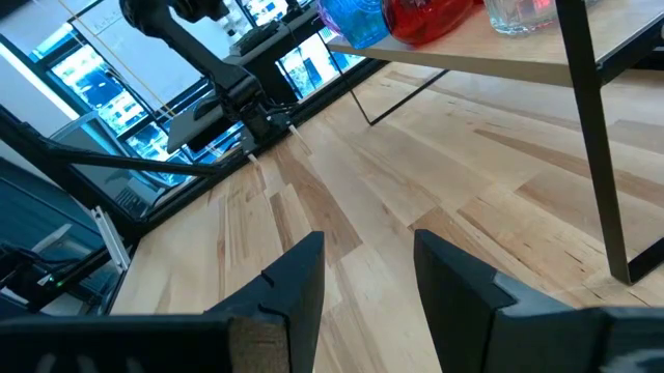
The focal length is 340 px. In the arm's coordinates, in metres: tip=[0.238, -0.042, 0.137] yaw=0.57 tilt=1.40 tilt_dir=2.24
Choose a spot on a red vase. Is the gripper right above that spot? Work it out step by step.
Red vase: pixel (420, 20)
Where the gripper would land: below the picture
Gap right in the picture ≈ 0.065 m
Gap up in the picture ≈ 0.183 m
Picture right, in the arm's axes = (cos(yaw), sin(yaw)) = (cos(0.57), sin(0.57)) = (0.842, 0.540)
Picture up, in the arm's axes = (-sin(yaw), cos(yaw)) = (-0.540, 0.842)
Move = gap right · picture right + gap up · picture up = 0.065 · (0.842, 0.540) + 0.183 · (-0.540, 0.842) = (-0.044, 0.189) m
Goal = tip + move = (0.238, -0.042) + (-0.044, 0.189) = (0.194, 0.147) m
Distance to move = √((-0.044)² + 0.189²) = 0.194 m
Lined up (within 0.02 m)? 0.194 ≥ 0.02, so no
